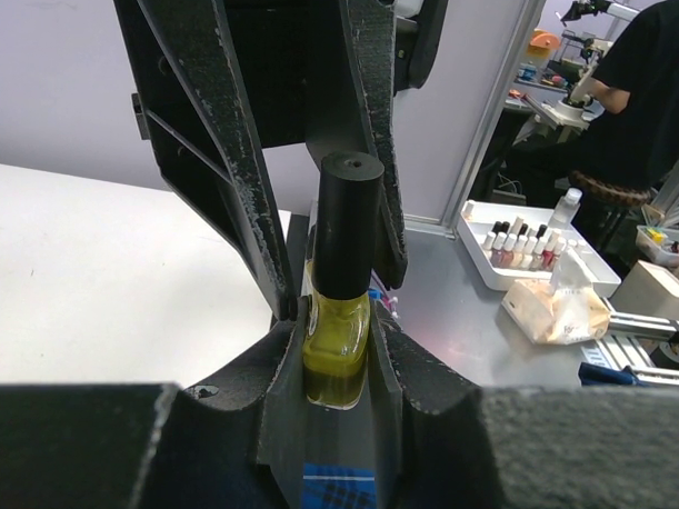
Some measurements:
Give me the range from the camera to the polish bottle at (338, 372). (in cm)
11.4
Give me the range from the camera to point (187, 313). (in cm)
60.8
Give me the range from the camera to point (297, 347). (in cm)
10.4
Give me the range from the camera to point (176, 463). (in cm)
3.2
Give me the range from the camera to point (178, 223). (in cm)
77.3
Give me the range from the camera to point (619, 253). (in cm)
239.7
